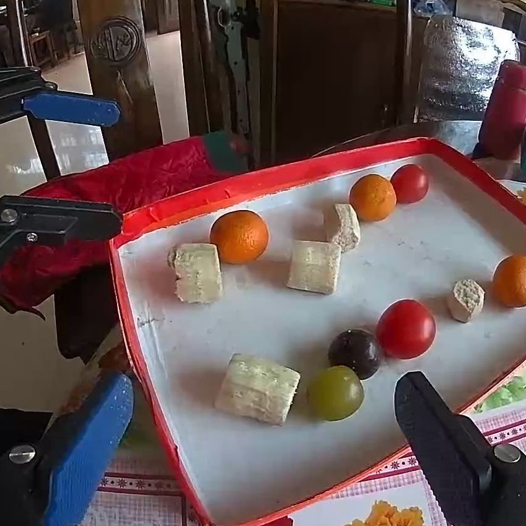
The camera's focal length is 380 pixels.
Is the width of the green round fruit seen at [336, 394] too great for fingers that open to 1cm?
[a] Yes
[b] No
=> [a]
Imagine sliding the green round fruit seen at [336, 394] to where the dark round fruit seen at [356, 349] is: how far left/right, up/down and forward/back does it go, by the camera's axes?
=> right: 1.3cm / up: 1.7cm / forward: 1.5cm
